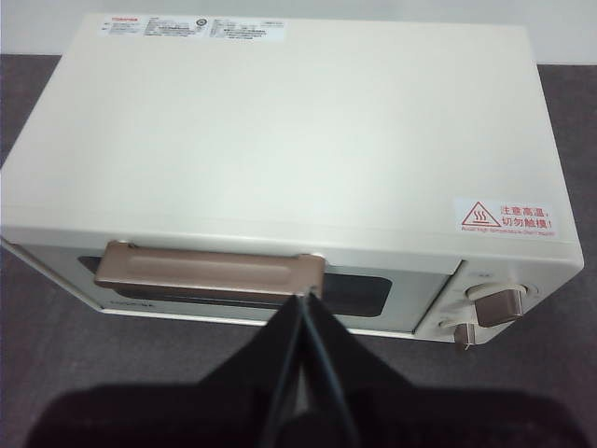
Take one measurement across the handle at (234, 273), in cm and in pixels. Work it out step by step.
Actual span ≈ 13.1 cm
Edges: (100, 264), (321, 280)
Span in pixels = √((321 − 100)² + (280 − 264)²) = 222 px
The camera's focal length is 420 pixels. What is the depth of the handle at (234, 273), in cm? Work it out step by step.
Distance = focal length × actual span / span in pixels = 420 × 13.1 / 222 = 24.8 cm
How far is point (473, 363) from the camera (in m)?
0.40
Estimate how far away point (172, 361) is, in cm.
40.4
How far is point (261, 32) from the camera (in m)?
0.33
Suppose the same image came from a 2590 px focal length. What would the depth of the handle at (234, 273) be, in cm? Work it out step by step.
Distance = focal length × actual span / span in pixels = 2590 × 13.1 / 222 = 152.8 cm
